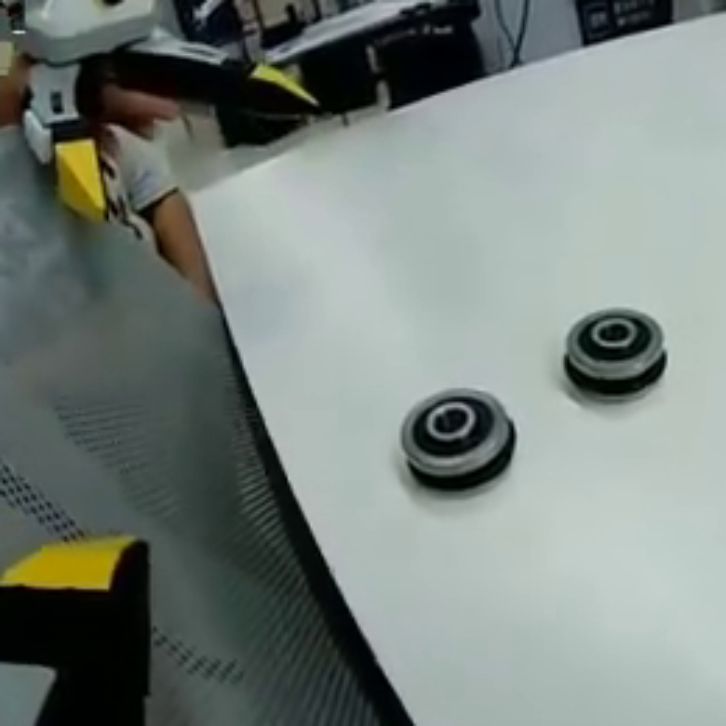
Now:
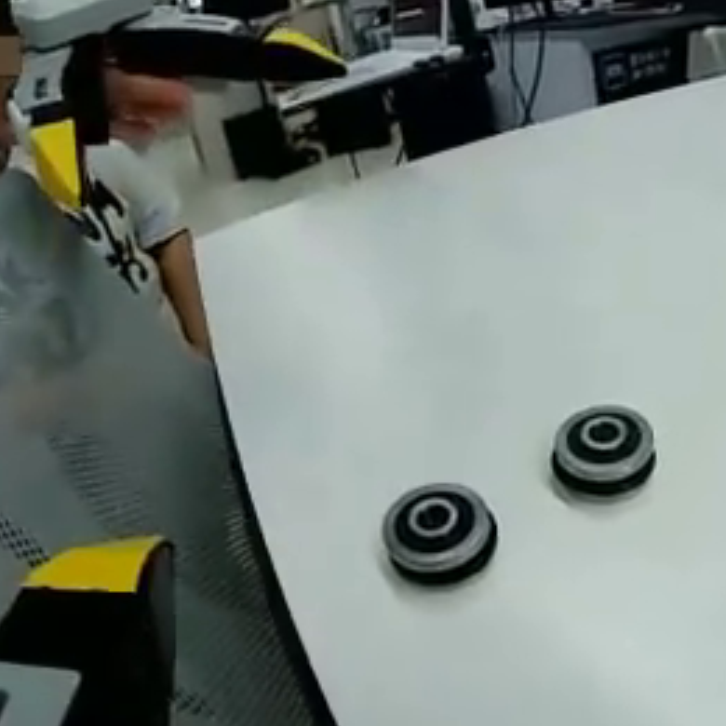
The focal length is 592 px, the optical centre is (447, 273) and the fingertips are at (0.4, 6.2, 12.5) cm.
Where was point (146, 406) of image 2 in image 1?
[151, 359]
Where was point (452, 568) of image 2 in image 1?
[471, 471]
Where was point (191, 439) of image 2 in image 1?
[199, 383]
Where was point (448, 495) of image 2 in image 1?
[464, 399]
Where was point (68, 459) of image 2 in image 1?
[72, 413]
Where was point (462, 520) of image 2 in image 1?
[479, 423]
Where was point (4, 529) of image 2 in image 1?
[9, 484]
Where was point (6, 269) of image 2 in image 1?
[4, 236]
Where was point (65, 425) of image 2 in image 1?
[68, 381]
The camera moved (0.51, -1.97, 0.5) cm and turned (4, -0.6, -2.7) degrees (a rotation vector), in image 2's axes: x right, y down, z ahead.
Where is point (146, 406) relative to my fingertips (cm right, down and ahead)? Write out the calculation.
In image 1: (151, 359)
Lens distortion: too large to triangulate
Depth: about 28.7 cm
Right of the camera: about -16.4 cm
Down from the camera: about 7.2 cm
From the fingertips = (right, down, depth) - fingertips = (-16.4, 7.2, 28.7) - (0.4, 6.2, 12.5) = (-16.8, 1.0, 16.2) cm
If I closed now, would that point be between the fingertips? no
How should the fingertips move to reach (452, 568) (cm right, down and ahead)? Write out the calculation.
In image 1: (471, 471)
Lens distortion: too large to triangulate
Depth: about 19.3 cm
Right of the camera: about 0.2 cm
Down from the camera: about 10.5 cm
From the fingertips = (right, down, depth) - fingertips = (0.2, 10.5, 19.3) - (0.4, 6.2, 12.5) = (-0.2, 4.3, 6.8) cm
If I closed now, would that point be between the fingertips? no
